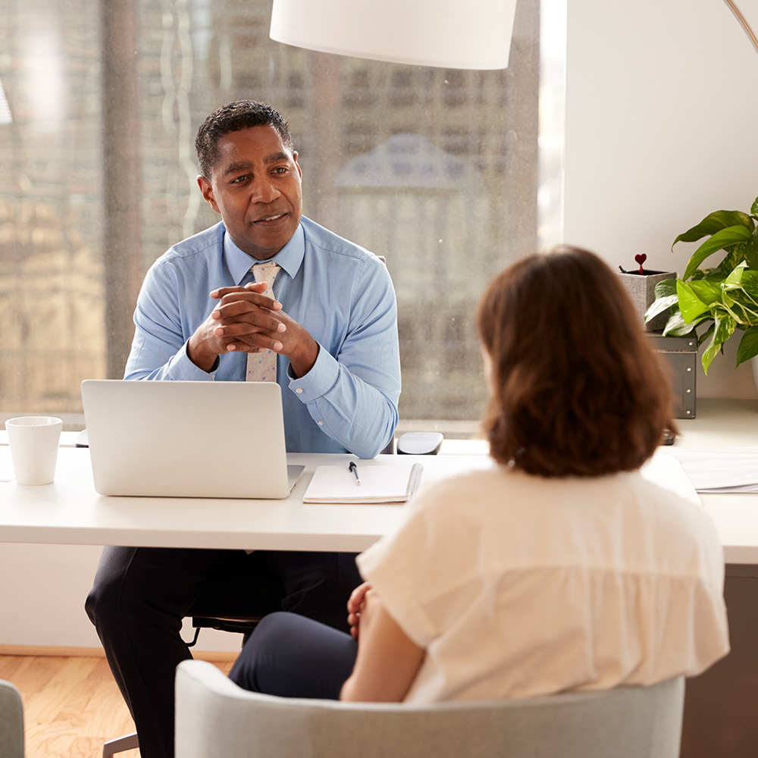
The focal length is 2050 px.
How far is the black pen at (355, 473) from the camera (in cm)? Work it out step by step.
Edge pixels: (348, 463), (360, 484)
Real size across the view ≈ 4.2 cm
Size in the image = √((360 - 348)² + (484 - 463)²) = 24 px
Distance from the camera = focal length · real size / size in the image = 2050 · 4.2 / 24 = 358.8 cm
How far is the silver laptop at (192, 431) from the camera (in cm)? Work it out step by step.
Edge pixels: (91, 463), (304, 466)
Real size across the view ≈ 34.7 cm
Size in the image = √((304 - 91)² + (466 - 463)²) = 213 px
Distance from the camera = focal length · real size / size in the image = 2050 · 34.7 / 213 = 334.0 cm
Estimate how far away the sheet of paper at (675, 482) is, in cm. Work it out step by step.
Edge pixels: (640, 470), (701, 502)
Real size across the view ≈ 11.8 cm
Size in the image = √((701 - 640)² + (502 - 470)²) = 69 px
Distance from the camera = focal length · real size / size in the image = 2050 · 11.8 / 69 = 350.6 cm
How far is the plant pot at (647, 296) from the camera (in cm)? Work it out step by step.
Edge pixels: (647, 269), (647, 331)
Real size across the view ≈ 12.8 cm
Size in the image = 331 - 269 = 62 px
Distance from the camera = focal length · real size / size in the image = 2050 · 12.8 / 62 = 423.2 cm
